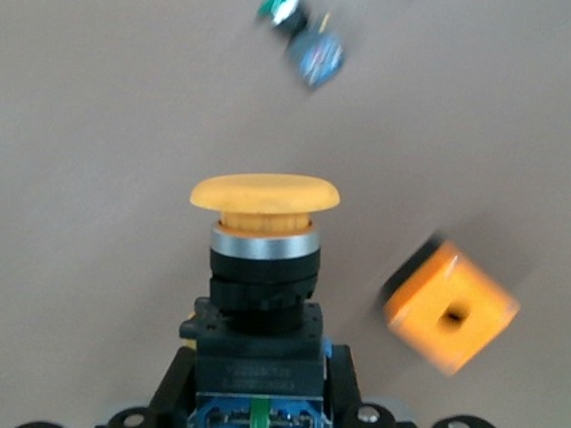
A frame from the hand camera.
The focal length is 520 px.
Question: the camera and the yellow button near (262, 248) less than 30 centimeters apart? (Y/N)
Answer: Y

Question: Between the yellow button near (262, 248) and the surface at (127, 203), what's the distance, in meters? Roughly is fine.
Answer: 0.37 meters

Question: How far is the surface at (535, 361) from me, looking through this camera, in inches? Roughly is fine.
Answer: 21 inches

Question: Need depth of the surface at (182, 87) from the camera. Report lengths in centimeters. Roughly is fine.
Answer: 45 centimeters

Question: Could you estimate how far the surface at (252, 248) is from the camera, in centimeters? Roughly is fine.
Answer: 14 centimeters

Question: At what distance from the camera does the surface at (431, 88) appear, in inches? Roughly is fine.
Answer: 17 inches

